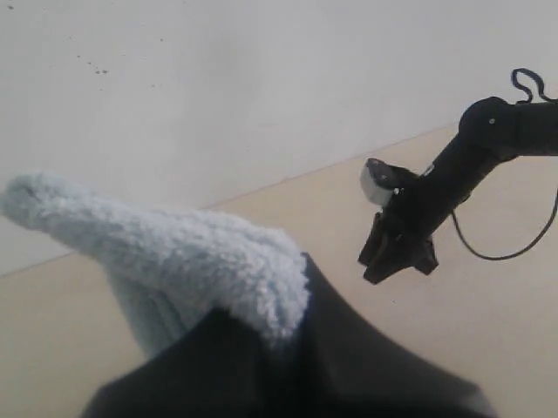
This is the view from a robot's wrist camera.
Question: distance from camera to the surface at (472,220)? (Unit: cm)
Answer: 79 centimeters.

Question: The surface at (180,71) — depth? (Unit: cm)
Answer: 67 centimeters.

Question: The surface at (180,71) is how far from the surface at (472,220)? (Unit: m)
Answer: 0.57 meters.

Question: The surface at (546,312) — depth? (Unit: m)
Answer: 0.64 meters.

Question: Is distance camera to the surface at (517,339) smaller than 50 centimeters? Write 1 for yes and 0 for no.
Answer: 0

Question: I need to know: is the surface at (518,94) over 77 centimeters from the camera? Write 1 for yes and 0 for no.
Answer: 1

